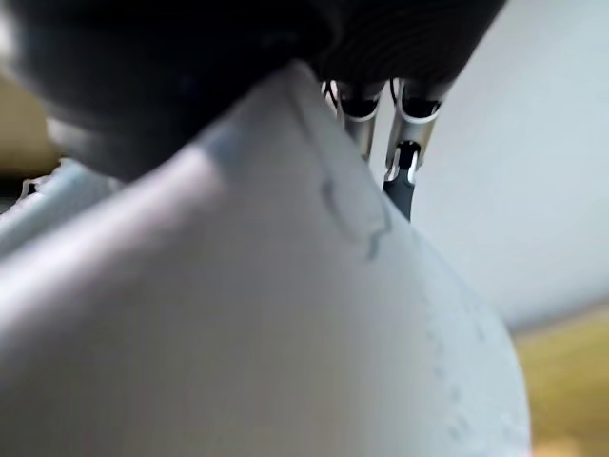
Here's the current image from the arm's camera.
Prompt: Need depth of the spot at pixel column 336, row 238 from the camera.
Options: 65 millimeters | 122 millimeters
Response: 65 millimeters

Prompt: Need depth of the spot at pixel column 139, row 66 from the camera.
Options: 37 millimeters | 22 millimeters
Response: 37 millimeters

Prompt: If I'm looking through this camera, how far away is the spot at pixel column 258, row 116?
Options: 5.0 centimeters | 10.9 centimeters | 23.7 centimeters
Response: 5.0 centimeters

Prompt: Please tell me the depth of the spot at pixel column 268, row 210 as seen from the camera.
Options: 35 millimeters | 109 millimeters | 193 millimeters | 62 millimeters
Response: 62 millimeters

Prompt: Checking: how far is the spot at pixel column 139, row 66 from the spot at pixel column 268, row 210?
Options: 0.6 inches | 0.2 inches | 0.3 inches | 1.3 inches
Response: 1.3 inches

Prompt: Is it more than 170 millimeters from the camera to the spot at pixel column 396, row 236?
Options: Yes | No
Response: No

